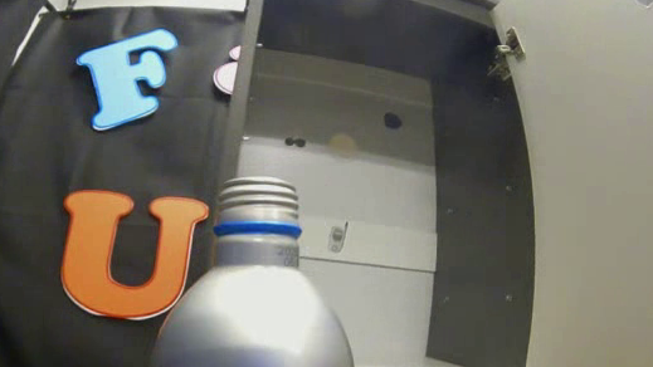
**Question:** quick check: point (329, 341) or point (22, 42) closer to cam?
**Answer:** point (329, 341)

**Question:** Estimate the distance from the camera to point (34, 29). Answer in millimetres. Leave out the unit.
**Answer:** 838

**Question:** For this image, is point (362, 60) less than 2000 mm away from the camera?
**Answer:** yes

**Question:** Camera-to-point (398, 72) range? Answer in millimetres. Leave out the unit.
**Answer:** 756

**Question:** In this picture, how far from the camera is point (541, 229)? Answer in millimetres. Leave out the unit.
**Answer:** 411

**Question:** In three-dimensional space, how far apart are point (22, 42) and point (541, 229)? Answer in millimetres. Leave out the unit.
**Answer:** 1193

